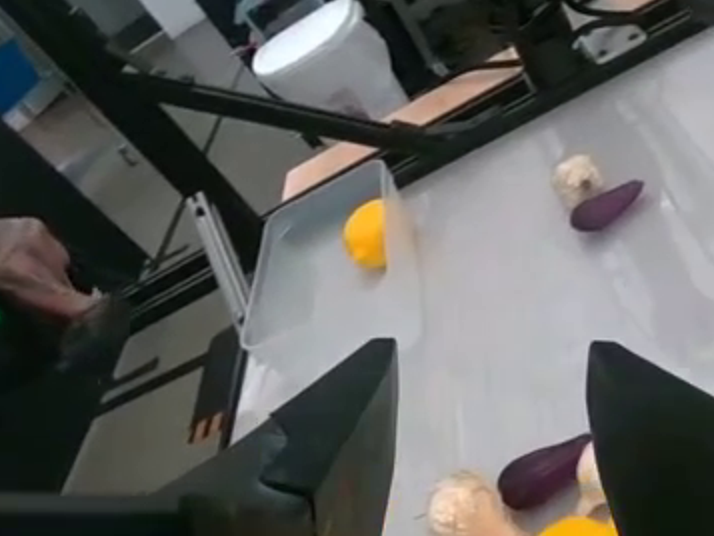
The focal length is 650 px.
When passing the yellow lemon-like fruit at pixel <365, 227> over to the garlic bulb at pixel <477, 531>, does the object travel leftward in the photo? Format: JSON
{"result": "no"}
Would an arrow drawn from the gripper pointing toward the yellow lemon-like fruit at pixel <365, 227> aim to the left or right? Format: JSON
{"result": "left"}
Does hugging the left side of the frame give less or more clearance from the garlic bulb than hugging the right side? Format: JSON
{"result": "more"}
